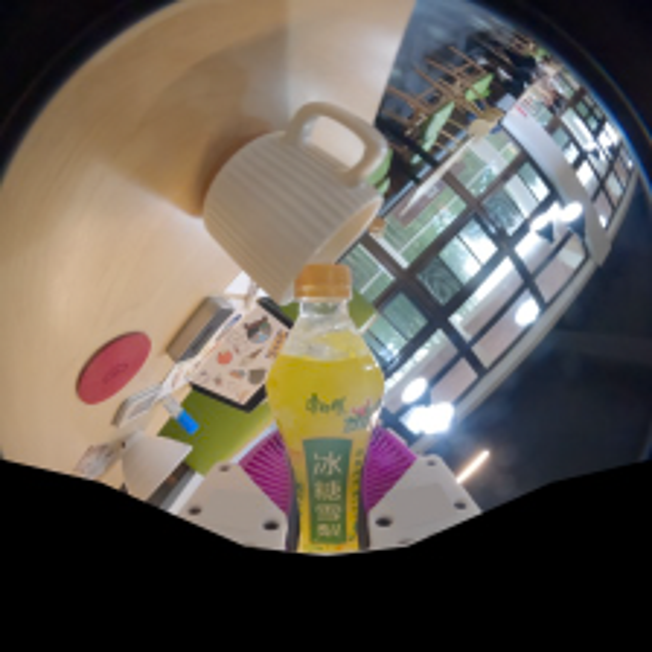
Compute the depth of the white mug seen at (x=286, y=187) in camera coordinates. Answer: approx. 117 mm
Depth to point (x=420, y=272), please. Answer: approx. 2815 mm
Given point (x=411, y=155) and the red disc seen at (x=114, y=368), return the one farther from the camera. Answer: point (x=411, y=155)
Point (x=146, y=184) nearer to the lens than point (x=484, y=254)? Answer yes or no. Answer: yes
Measure how much further back point (x=406, y=152) is relative to point (x=280, y=196). Answer: approx. 1978 mm
Where along the depth axis is point (x=126, y=237), counting from the camera? Answer: approx. 96 mm
Say how far the white mug seen at (x=286, y=187) is from the red disc seen at (x=114, y=368). Answer: approx. 193 mm
Quick check: how far is point (x=411, y=155) from point (x=484, y=254)? Answer: approx. 1525 mm
